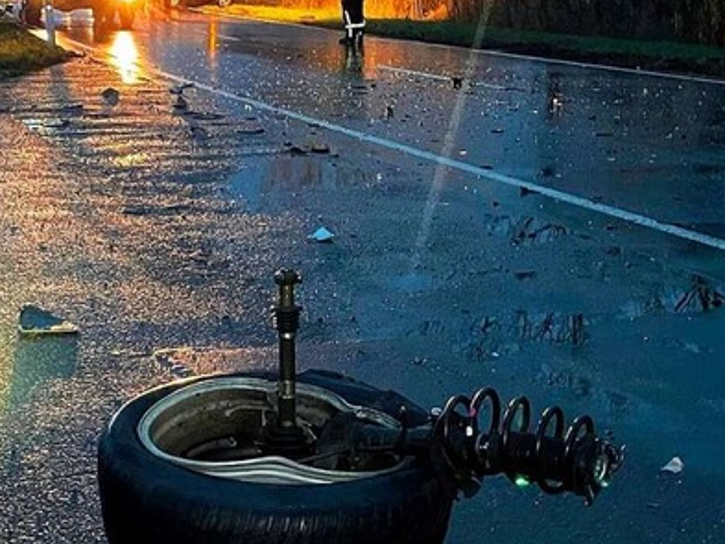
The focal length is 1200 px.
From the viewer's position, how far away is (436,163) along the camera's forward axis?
10.2 metres

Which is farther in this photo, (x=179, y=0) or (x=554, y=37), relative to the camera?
(x=179, y=0)

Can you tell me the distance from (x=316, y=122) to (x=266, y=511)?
9.90 metres

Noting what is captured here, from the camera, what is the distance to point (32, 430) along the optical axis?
4329 mm

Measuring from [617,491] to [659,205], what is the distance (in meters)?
4.83

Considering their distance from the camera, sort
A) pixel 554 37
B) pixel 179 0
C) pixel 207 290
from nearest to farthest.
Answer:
pixel 207 290
pixel 554 37
pixel 179 0

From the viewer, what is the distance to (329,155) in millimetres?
10529

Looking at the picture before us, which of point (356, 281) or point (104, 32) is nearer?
point (356, 281)

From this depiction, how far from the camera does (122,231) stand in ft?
24.8

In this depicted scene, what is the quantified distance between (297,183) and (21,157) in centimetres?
274

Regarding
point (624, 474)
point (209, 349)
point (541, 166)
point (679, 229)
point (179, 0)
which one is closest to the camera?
point (624, 474)

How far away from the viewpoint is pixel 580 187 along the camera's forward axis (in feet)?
29.9

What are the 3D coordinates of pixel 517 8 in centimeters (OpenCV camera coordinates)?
(362, -616, 2815)

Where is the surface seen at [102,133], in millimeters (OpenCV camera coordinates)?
(-2573, -1369, 11804)

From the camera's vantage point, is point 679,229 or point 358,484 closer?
point 358,484

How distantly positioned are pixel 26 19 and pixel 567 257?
24.9 meters

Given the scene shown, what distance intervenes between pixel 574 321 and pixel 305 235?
2.28 meters

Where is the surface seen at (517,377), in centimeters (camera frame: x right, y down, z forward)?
(63, 43, 494)

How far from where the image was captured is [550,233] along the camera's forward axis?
758 cm

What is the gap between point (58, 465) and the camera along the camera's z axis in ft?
13.3

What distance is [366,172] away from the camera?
973 centimetres

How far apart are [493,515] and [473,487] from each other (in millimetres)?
592

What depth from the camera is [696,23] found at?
24.3 meters
